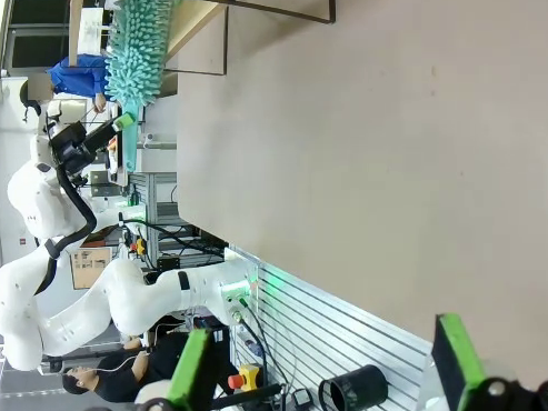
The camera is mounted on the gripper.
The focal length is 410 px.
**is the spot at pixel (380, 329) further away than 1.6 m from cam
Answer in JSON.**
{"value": false}

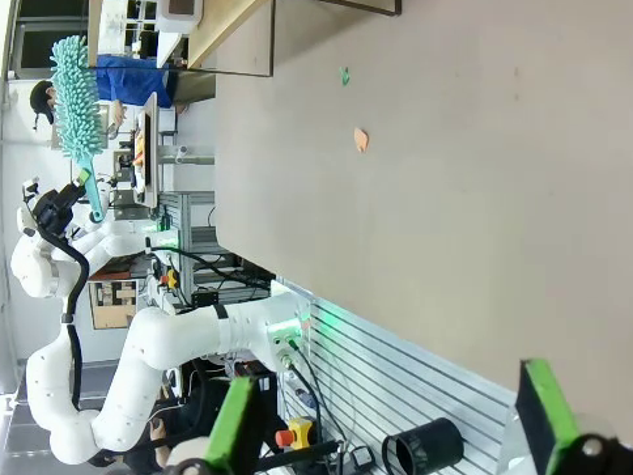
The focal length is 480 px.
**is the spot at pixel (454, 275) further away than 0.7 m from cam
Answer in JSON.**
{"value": false}

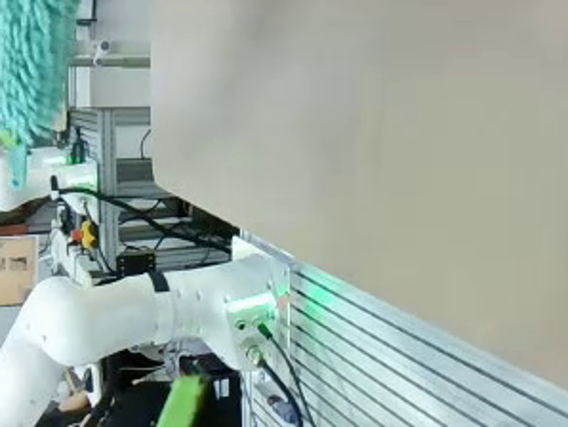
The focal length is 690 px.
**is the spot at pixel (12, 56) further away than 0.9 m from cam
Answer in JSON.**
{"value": false}

